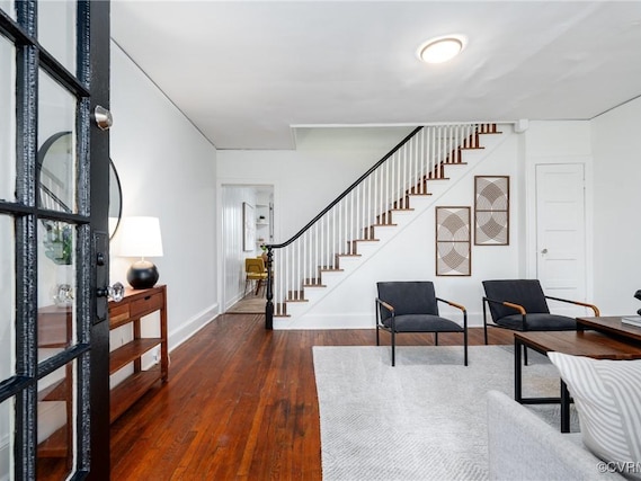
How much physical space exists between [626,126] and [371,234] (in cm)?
325

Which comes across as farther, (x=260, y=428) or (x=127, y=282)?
(x=127, y=282)

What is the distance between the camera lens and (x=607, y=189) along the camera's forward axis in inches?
170

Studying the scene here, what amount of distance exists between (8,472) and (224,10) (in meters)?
2.55

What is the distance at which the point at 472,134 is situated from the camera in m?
4.85

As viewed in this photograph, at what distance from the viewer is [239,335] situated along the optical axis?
4171 mm

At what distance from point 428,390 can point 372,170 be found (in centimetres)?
312

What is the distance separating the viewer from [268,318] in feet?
14.7

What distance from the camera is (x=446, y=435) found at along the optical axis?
2020 mm

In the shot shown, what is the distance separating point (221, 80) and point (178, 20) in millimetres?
859

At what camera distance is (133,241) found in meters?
2.41

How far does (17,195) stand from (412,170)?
5128mm

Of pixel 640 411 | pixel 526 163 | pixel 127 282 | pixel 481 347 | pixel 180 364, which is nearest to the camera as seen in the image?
pixel 640 411

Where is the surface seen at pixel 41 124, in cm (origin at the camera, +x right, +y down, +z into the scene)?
(-66, -28, 74)

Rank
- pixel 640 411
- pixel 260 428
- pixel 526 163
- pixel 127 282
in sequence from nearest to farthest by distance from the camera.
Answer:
pixel 640 411 < pixel 260 428 < pixel 127 282 < pixel 526 163

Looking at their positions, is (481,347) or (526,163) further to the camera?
(526,163)

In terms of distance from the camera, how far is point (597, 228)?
14.7 ft

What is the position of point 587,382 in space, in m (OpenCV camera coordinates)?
(0.73, 0.39, 0.93)

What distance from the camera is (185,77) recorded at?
3035mm

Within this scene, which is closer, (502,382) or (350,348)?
(502,382)

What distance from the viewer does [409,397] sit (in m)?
2.51

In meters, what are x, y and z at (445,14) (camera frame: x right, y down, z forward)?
(0.86, -1.57, 2.30)

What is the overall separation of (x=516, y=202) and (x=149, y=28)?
483 cm
